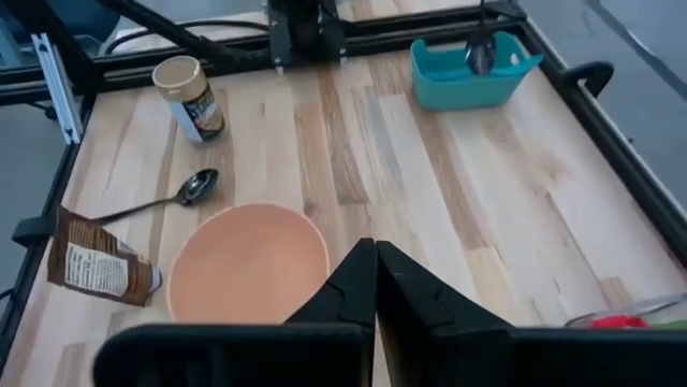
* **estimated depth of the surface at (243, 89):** 564 millimeters.
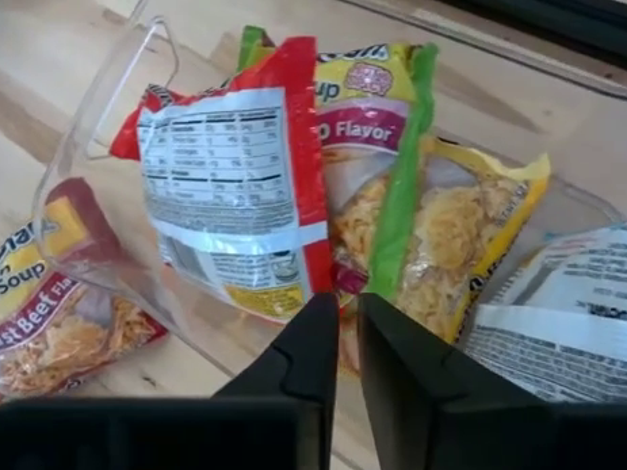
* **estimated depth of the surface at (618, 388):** 107 millimeters.
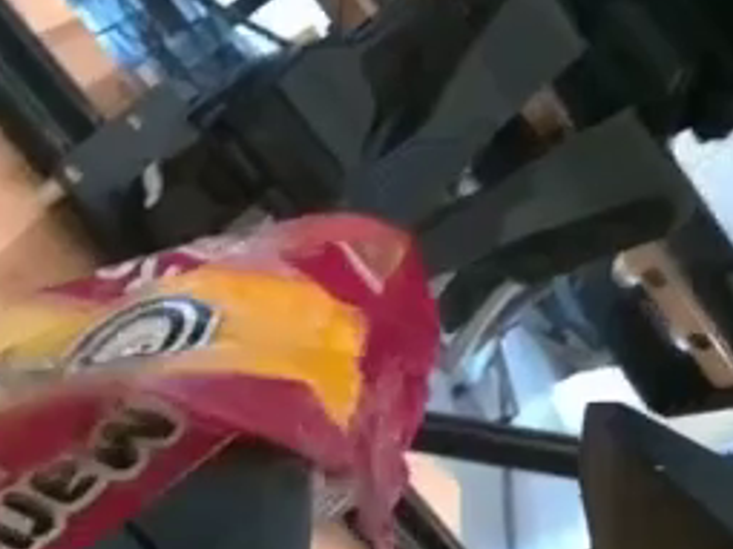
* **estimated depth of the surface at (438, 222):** 186 millimeters.
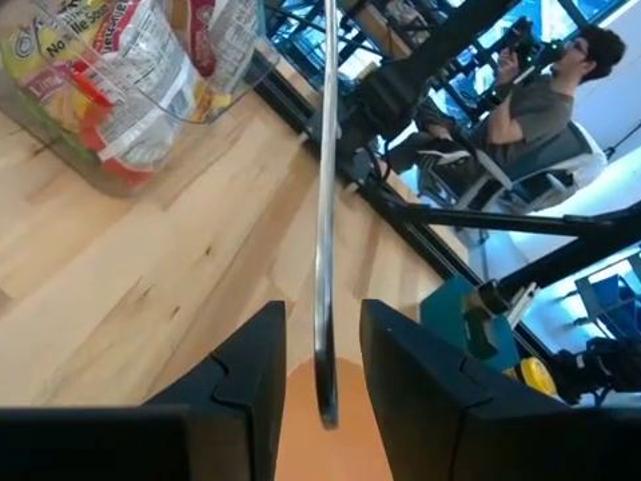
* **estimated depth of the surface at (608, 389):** 788 millimeters.
